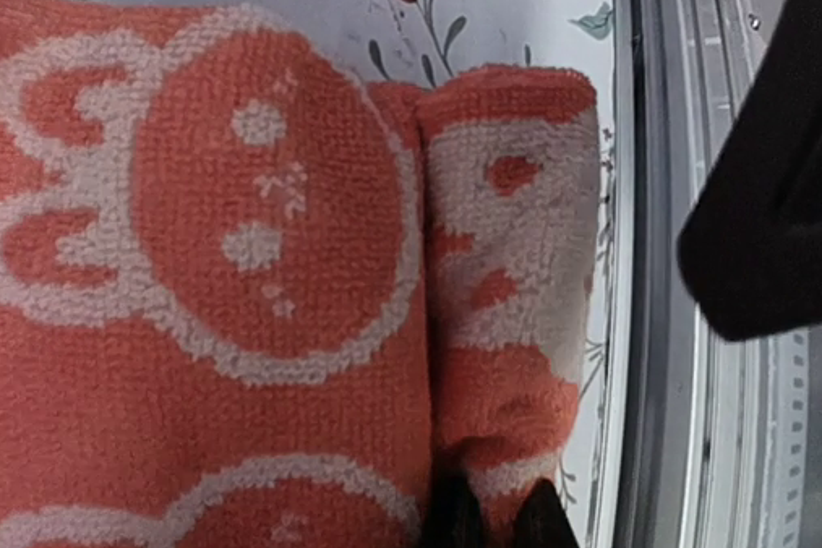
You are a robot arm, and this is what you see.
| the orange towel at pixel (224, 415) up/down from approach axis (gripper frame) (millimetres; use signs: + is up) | 41 |
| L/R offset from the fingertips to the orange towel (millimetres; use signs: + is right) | -33 |
